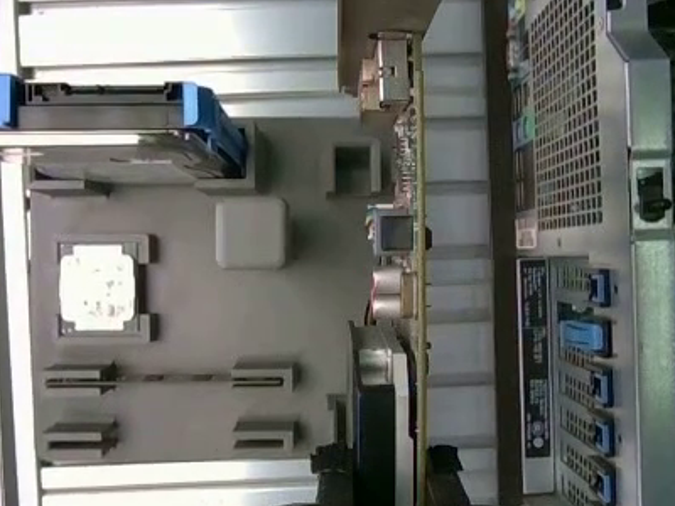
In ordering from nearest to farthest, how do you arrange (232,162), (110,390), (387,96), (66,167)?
(387,96) → (66,167) → (232,162) → (110,390)

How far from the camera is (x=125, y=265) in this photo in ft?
1.29

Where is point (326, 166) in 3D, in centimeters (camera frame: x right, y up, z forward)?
(-0.6, 4.8, 37.0)

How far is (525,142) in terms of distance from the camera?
14.71 inches

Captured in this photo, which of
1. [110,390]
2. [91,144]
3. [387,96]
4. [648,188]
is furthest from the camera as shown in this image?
[110,390]

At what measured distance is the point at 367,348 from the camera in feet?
0.49

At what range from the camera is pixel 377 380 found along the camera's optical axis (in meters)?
0.14

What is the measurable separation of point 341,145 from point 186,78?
4.64 inches

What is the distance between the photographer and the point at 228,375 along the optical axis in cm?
40.6

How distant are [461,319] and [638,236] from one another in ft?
0.60

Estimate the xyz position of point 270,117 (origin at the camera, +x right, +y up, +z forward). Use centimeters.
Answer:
(-4.1, 8.4, 41.3)

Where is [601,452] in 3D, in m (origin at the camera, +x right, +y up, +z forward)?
(0.111, -0.084, 0.274)

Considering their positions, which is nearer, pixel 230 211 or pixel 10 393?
pixel 230 211

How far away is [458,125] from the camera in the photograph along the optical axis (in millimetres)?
416

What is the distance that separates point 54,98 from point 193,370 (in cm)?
20.0

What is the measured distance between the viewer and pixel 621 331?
0.25m

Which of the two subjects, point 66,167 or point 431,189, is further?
point 431,189

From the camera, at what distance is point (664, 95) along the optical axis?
243 mm

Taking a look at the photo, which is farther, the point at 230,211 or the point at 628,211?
the point at 230,211

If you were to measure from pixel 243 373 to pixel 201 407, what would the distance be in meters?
0.05

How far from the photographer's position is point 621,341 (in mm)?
254

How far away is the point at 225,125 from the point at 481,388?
230 mm

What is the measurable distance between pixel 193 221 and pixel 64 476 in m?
0.18
